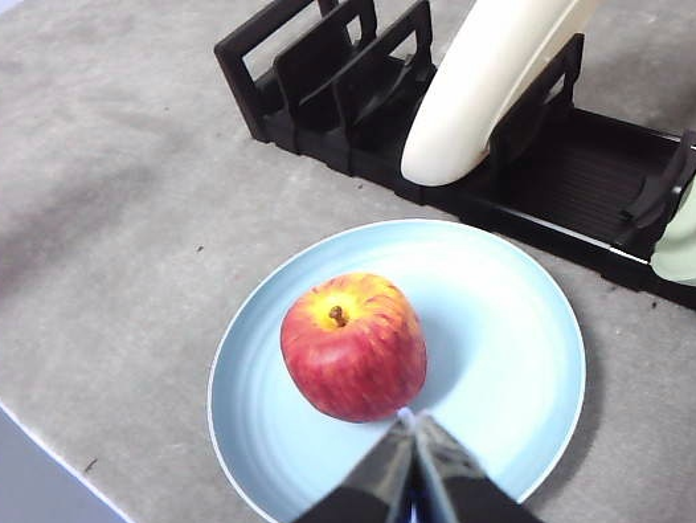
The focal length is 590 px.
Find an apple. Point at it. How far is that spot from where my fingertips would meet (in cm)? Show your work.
Where the fingertips would meet: pixel (414, 431), depth: about 13.4 cm
Apple: pixel (353, 343), depth: about 27.0 cm
Forward = object depth - fingertip depth = 27.0 - 13.4 = 13.6 cm
Right of the fingertips: about -2.8 cm
Down from the fingertips: about -1.3 cm
Straight-line distance = sqrt(forward^2 + right^2 + down^2) = sqrt(13.6^2 + (-2.8)^2 + (-1.3)^2) = 13.9 cm
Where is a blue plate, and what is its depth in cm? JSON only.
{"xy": [503, 387], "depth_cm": 32.3}
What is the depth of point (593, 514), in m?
0.283
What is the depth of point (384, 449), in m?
0.111
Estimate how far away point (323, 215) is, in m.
0.424
